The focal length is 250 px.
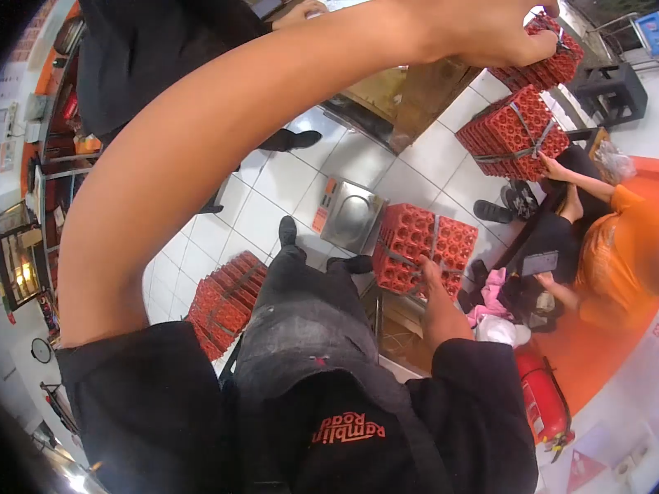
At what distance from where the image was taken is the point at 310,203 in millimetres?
1379

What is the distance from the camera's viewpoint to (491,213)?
1.181 meters

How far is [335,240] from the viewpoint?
1.341 metres

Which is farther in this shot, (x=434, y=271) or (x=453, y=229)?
(x=453, y=229)

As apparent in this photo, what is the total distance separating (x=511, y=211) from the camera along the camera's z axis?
1.127m

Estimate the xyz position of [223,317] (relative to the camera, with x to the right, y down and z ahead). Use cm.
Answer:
(-52.1, 34.3, 112.6)

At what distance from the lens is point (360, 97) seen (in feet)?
1.633

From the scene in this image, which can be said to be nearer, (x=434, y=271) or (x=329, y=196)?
(x=434, y=271)

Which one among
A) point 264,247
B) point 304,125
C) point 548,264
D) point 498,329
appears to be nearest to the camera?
point 548,264

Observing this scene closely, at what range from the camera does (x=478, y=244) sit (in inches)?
50.70

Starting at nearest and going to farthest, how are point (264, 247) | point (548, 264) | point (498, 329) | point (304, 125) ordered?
point (548, 264) → point (498, 329) → point (304, 125) → point (264, 247)

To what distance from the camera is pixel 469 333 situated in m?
0.378

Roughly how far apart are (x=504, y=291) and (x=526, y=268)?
218 millimetres

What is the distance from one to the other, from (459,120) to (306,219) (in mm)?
1006

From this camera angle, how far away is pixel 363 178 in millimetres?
1291

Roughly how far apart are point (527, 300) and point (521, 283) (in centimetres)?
7.3

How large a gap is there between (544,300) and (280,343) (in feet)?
3.272

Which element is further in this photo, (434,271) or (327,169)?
(327,169)

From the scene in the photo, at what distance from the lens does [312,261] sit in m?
1.376

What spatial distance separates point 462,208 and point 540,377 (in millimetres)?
962

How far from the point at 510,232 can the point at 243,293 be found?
1.485m

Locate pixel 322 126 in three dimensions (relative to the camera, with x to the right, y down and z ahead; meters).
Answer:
(-0.050, -0.656, 1.284)

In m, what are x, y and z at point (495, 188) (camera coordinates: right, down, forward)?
(0.910, -0.321, 1.156)
